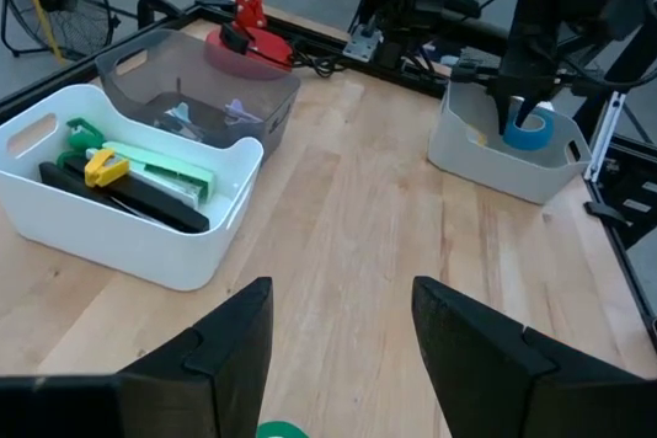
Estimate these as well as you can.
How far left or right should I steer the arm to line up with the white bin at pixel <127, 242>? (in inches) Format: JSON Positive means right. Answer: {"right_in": -5.7}
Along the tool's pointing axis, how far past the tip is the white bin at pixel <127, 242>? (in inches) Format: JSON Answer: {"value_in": 7.0}
